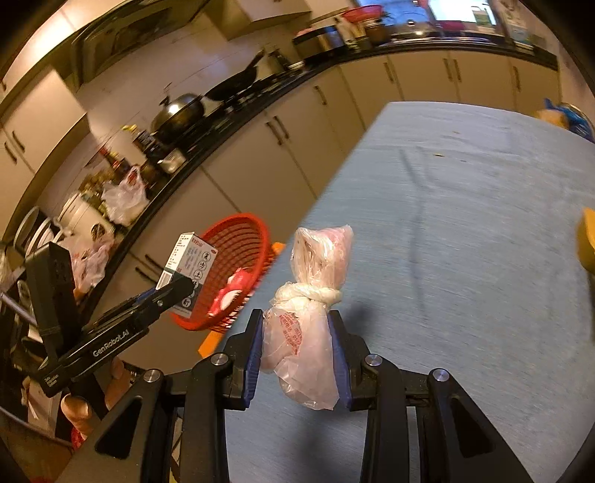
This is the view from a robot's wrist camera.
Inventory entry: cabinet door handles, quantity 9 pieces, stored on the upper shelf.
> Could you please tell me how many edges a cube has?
A cube has twelve edges.
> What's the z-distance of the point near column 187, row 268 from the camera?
7.9 in
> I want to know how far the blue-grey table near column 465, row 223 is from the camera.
7.4 in
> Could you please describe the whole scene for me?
A black gripper holds a knotted, translucent plastic bag above a table with a blue-grey surface in a kitchen. To the left, another gripper holds a small, mostly white box near a red plastic basket. Behind them, pale cabinets and a dark countertop crowded with cookware and other kitchen items curve around the room.
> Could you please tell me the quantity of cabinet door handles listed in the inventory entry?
The entry lists 9 pieces.
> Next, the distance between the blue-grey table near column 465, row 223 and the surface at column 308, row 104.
44.3 in
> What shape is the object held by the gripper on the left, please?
A rectangular box shape.
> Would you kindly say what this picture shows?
It shows a kitchen seen from a gripper's camera, with the gripper holding a tied plastic bag over a table while a second gripper is at work on the left.
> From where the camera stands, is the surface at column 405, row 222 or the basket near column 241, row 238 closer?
the surface at column 405, row 222
